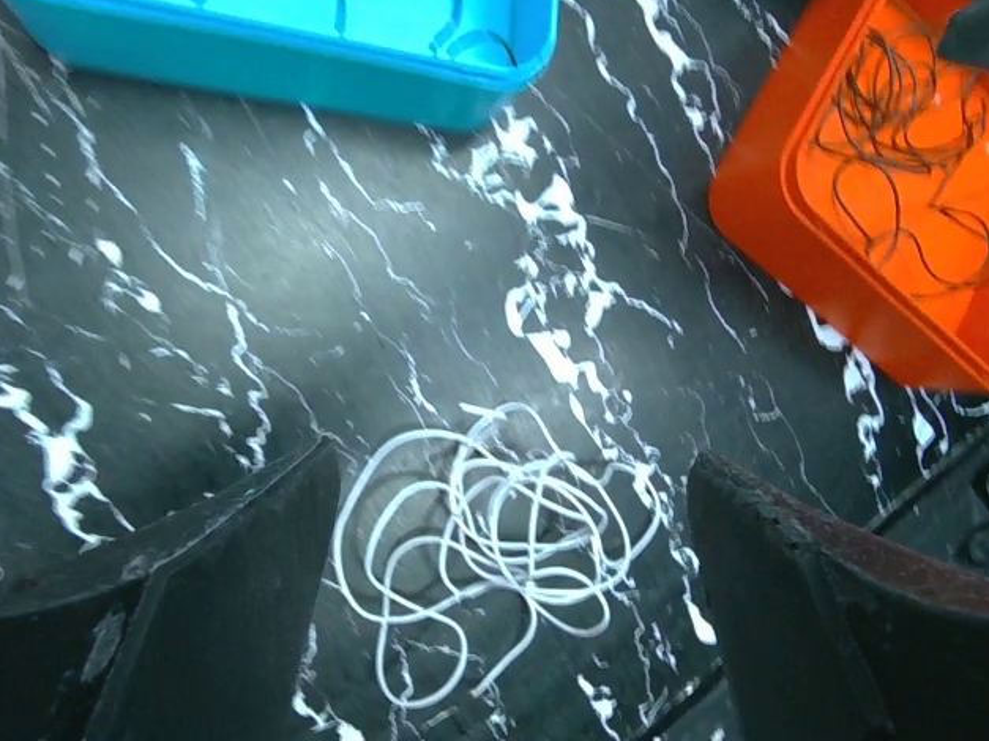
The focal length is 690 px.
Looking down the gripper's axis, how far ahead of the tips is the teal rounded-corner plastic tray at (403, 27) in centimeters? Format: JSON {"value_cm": 20.9}
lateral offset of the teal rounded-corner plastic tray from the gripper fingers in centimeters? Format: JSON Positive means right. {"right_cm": -4.6}
